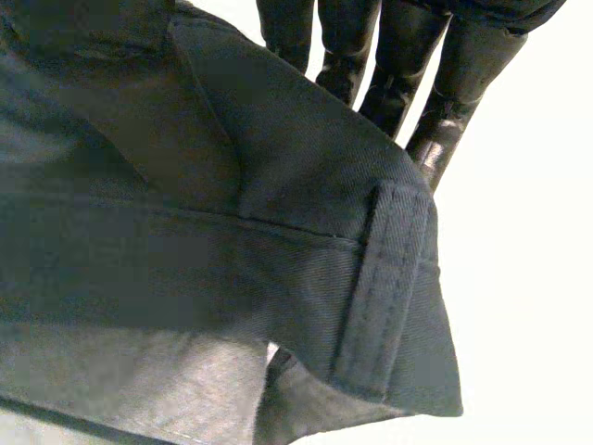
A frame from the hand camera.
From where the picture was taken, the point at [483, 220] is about 0.61 meters away.
